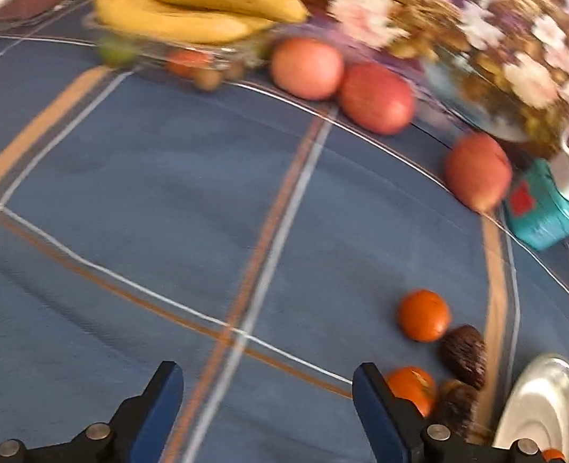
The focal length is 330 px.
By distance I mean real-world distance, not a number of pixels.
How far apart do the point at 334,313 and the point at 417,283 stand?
0.253ft

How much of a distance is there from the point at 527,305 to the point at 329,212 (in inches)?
9.20

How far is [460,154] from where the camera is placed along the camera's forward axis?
289mm

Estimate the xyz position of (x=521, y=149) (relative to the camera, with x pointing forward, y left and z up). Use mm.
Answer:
(327, -301, 116)

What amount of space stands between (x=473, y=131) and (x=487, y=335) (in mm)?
245

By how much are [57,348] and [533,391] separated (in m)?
0.388

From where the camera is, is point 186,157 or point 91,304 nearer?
point 91,304

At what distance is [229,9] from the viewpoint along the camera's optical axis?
0.253m

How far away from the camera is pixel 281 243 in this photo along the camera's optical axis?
0.717 ft

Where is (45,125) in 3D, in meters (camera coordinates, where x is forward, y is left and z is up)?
(0.216, 0.201, 0.101)

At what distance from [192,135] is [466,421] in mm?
280

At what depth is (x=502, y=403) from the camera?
0.206 metres

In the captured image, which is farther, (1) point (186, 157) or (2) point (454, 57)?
(2) point (454, 57)

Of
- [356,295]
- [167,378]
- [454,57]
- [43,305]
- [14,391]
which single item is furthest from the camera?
[454,57]

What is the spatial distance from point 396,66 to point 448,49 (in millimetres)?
66

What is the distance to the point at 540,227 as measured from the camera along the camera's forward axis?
0.977 feet

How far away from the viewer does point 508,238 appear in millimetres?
312

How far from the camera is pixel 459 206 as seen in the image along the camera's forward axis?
0.992 ft

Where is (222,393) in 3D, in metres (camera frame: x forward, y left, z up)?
(0.159, 0.034, -0.087)

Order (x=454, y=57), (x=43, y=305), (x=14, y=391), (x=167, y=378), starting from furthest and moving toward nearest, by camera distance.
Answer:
(x=454, y=57) → (x=43, y=305) → (x=14, y=391) → (x=167, y=378)

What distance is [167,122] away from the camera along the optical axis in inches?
9.76

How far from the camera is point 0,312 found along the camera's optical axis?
13.7 cm
